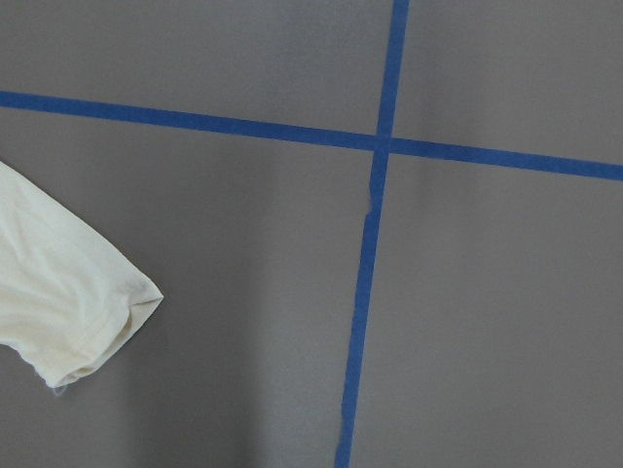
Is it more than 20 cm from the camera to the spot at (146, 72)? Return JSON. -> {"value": true}
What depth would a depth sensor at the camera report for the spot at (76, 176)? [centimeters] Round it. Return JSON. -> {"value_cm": 29}
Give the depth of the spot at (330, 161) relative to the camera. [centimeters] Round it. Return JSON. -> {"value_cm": 29}
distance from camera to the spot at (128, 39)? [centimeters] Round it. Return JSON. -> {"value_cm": 28}
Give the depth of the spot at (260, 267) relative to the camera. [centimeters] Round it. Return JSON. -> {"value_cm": 30}
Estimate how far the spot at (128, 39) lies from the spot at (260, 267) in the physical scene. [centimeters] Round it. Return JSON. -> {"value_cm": 17}
